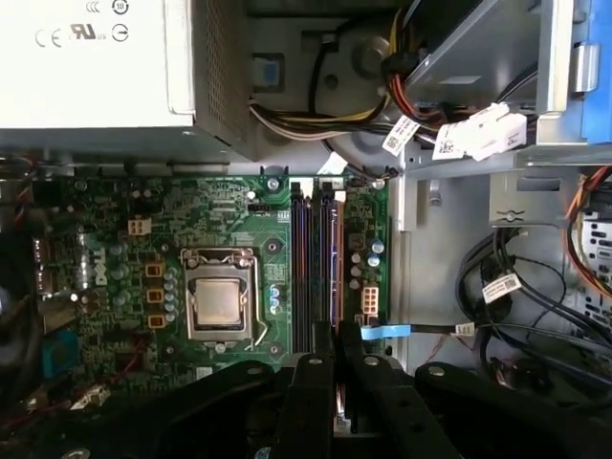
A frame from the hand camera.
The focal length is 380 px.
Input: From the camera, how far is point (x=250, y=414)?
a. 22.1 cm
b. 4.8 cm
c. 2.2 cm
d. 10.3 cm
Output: d.
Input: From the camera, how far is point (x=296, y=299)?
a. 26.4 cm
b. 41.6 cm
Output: a.
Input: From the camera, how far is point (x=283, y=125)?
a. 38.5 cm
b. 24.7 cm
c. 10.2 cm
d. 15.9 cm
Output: b.
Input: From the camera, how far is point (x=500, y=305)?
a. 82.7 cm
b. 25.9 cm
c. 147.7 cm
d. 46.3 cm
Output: b.
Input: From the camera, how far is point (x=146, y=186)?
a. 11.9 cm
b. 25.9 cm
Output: b.
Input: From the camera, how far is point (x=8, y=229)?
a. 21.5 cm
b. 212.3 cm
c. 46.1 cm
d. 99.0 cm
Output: a.
